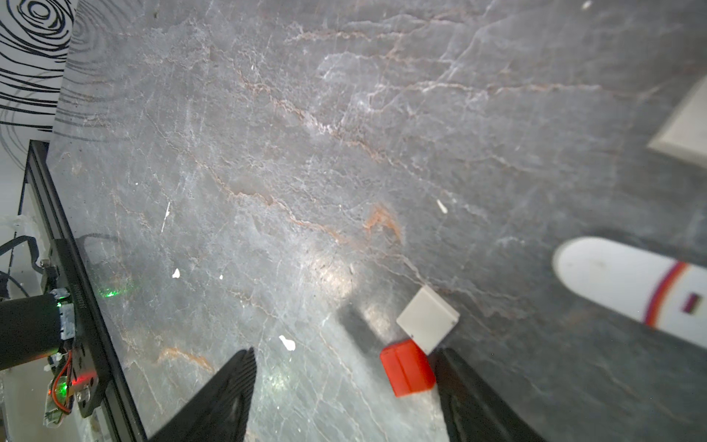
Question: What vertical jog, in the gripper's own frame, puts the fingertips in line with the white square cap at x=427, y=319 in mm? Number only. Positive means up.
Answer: 11

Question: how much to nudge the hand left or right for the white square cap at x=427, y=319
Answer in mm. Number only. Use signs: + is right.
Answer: 31

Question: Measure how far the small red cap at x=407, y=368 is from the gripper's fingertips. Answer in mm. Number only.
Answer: 24

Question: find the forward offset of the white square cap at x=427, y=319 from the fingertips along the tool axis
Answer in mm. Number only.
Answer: 9

